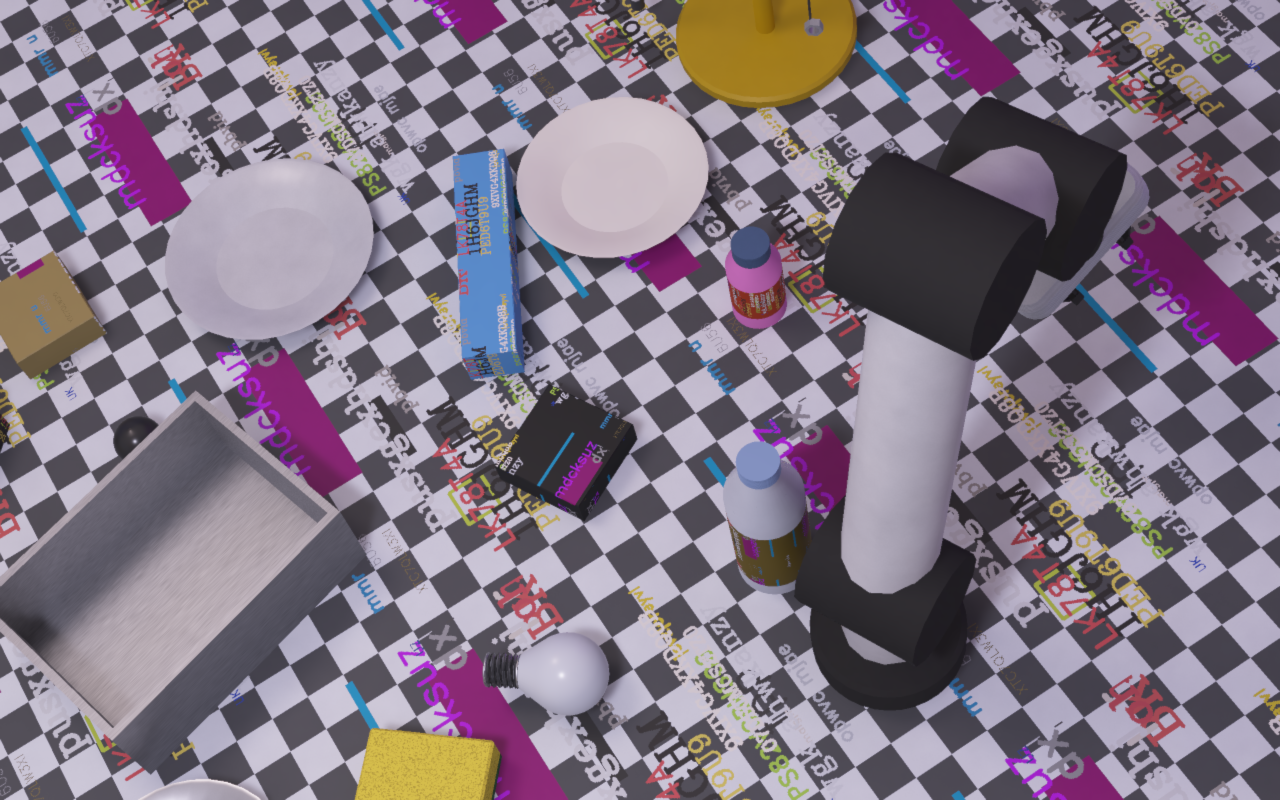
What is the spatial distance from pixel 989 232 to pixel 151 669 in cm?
77.6

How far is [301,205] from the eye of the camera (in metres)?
1.68

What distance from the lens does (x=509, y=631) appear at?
58.10 inches

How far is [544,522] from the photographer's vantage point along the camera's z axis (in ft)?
4.97

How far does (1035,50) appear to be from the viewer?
166.4 cm

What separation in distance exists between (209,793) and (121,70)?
0.70 metres

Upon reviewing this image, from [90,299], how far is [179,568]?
0.28 m

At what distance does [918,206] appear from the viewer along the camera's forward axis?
105.3 centimetres

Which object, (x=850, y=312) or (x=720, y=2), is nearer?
(x=850, y=312)

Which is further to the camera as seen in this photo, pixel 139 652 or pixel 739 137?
pixel 739 137

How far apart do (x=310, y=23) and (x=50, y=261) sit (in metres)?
0.32

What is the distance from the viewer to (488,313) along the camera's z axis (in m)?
1.57

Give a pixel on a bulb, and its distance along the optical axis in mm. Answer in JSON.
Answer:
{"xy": [553, 673], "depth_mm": 1394}

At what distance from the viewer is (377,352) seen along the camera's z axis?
5.277ft

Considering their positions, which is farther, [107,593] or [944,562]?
[107,593]

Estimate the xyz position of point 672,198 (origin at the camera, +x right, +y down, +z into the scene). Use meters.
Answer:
(0.027, -0.167, 1.632)

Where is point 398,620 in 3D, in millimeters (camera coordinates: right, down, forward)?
(-183, 167, 1492)

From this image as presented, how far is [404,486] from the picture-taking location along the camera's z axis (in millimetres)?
1546
